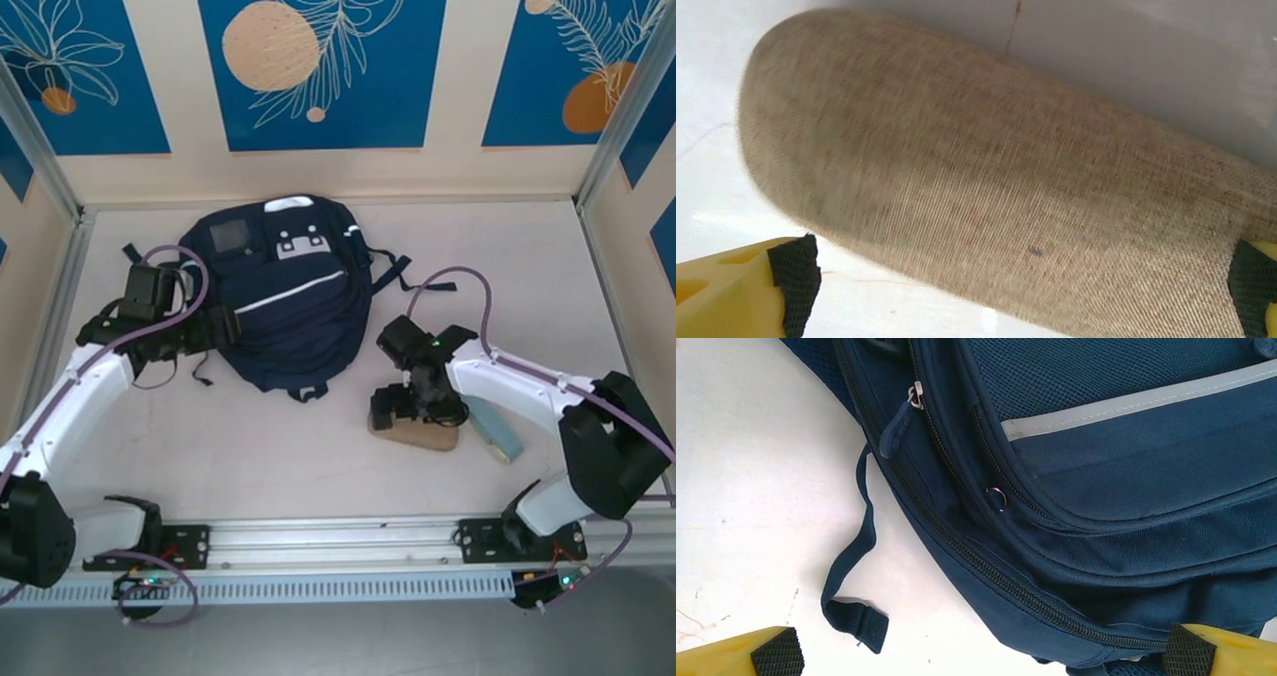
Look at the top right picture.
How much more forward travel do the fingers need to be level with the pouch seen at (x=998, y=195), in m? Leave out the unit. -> 0.009
